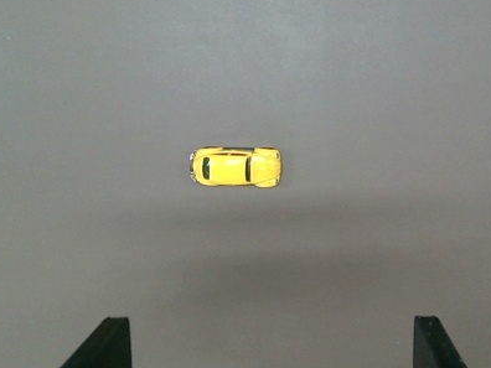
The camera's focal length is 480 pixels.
[INFO] the yellow beetle car seen at (x=216, y=165) left/right from fingers: 3.7 inches left
[INFO] viewer distance to the yellow beetle car seen at (x=216, y=165): 22.4 inches
